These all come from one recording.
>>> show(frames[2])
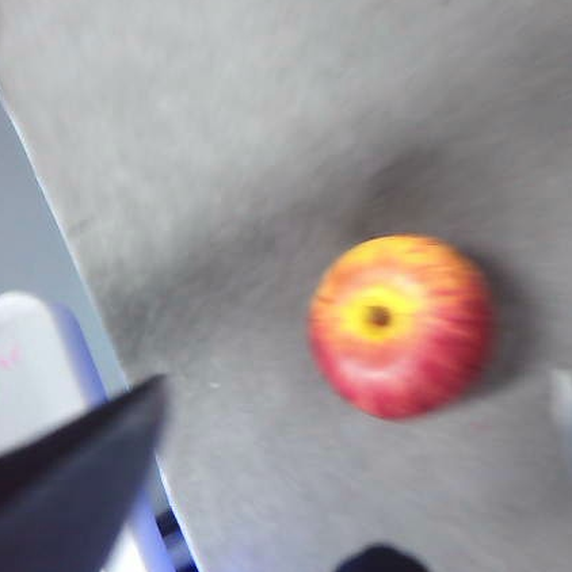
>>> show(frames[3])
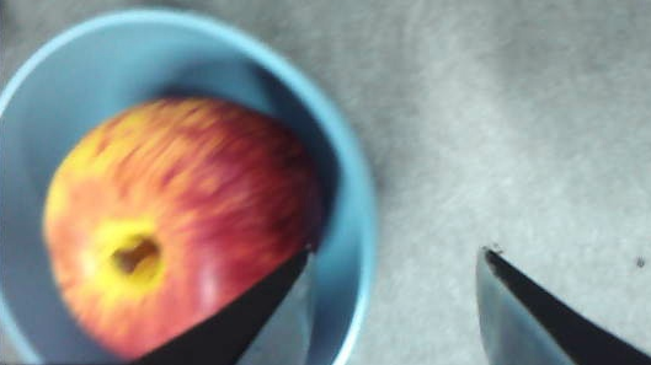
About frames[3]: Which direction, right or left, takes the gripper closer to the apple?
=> left
